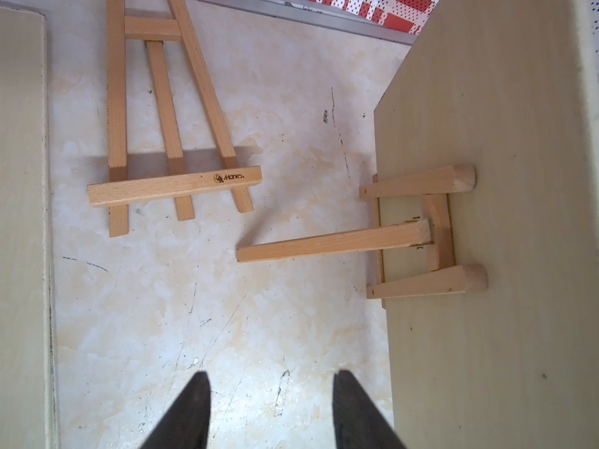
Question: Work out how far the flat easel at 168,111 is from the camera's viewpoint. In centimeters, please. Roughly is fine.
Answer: 34 centimeters.

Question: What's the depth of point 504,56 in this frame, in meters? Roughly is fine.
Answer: 0.20 meters.

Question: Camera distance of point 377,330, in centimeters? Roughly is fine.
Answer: 47 centimeters.

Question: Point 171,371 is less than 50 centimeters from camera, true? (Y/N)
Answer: Y.

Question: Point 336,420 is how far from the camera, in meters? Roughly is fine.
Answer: 0.09 meters.

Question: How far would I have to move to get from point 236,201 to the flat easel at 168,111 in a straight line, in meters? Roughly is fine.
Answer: 0.14 meters.

